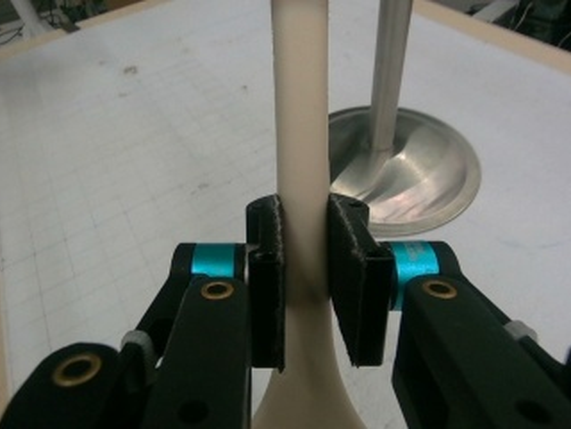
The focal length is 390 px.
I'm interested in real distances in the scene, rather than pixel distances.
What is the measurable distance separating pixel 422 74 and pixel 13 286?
0.400 m

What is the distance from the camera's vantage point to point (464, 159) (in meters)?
0.300

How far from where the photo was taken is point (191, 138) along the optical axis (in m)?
0.354

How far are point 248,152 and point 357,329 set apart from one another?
27.0 centimetres

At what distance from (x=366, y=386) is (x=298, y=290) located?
0.128m

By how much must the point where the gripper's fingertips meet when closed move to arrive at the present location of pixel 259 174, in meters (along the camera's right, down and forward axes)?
(-0.024, -0.039, 0.201)

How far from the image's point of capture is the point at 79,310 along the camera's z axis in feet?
0.797

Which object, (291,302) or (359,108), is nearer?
(291,302)

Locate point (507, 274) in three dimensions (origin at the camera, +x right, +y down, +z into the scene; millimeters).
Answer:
(133, 36, 240)

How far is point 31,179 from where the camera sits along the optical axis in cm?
33.5

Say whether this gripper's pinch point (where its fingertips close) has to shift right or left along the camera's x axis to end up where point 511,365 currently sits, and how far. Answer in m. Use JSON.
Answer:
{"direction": "right", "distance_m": 0.027}

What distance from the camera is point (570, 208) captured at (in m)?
0.268

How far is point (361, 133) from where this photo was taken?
0.327 meters

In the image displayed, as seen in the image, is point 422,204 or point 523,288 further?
point 422,204

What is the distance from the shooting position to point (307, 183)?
0.095 meters

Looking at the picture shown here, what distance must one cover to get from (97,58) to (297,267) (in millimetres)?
506

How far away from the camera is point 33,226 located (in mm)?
296

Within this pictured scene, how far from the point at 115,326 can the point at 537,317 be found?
0.245 m

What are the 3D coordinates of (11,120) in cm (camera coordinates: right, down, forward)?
(-29.9, -10.2, 40.4)

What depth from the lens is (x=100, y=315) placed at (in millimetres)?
239

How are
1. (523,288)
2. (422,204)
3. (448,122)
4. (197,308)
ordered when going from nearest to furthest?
(197,308) < (523,288) < (422,204) < (448,122)

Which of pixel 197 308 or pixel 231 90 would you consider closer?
pixel 197 308

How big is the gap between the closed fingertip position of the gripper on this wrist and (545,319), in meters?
0.183

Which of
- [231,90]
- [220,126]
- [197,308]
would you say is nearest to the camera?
[197,308]

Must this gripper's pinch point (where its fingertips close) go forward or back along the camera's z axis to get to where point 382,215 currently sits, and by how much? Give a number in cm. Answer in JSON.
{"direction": "forward", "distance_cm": 15.7}

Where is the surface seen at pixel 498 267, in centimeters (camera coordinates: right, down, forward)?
(12.9, 3.2, 24.3)

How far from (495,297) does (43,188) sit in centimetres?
35.2
